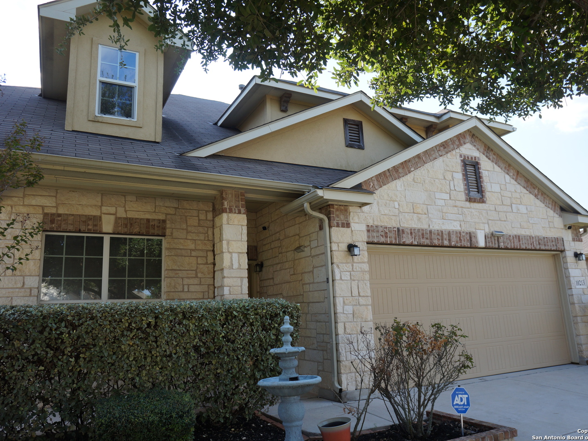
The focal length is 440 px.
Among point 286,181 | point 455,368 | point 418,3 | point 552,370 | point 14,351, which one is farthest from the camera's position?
point 552,370

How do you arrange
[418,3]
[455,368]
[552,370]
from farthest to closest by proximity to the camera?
[552,370] > [418,3] > [455,368]

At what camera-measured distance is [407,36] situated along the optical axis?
22.3 feet

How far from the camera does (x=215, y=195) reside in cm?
748

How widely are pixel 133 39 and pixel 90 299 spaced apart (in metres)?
4.93

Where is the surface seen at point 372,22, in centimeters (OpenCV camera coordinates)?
(117, -296, 666)

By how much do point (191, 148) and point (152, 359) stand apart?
14.6ft

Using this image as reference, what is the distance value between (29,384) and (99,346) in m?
0.68

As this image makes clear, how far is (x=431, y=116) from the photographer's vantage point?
1224 cm

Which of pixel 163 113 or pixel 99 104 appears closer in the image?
pixel 99 104

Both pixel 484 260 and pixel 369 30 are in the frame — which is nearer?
pixel 369 30

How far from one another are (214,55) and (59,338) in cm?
475

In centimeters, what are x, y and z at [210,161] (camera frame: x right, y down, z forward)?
(-146, -102, 770)

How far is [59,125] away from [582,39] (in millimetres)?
8452

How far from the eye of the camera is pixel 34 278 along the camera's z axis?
6.63 metres

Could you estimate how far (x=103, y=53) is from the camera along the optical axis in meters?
8.21

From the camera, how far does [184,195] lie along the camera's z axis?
25.3 feet

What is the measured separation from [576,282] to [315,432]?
823cm

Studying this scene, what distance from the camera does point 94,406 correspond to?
14.6ft

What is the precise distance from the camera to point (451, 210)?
356 inches

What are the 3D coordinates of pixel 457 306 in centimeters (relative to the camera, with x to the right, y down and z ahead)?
(329, 173, 896)

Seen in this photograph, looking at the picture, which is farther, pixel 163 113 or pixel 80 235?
pixel 163 113

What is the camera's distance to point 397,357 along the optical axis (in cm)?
517
